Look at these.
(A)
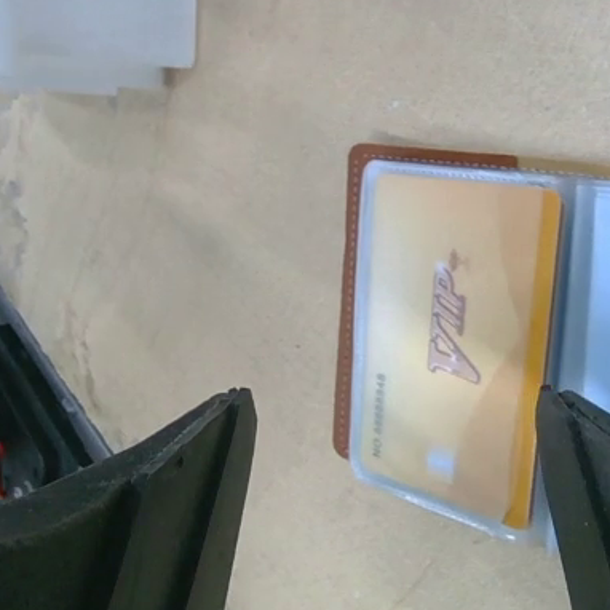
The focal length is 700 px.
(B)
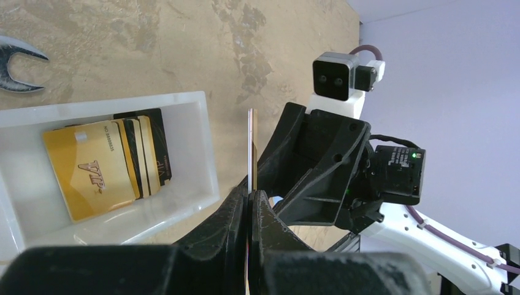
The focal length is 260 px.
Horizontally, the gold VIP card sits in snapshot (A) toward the right.
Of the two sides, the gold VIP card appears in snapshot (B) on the left.
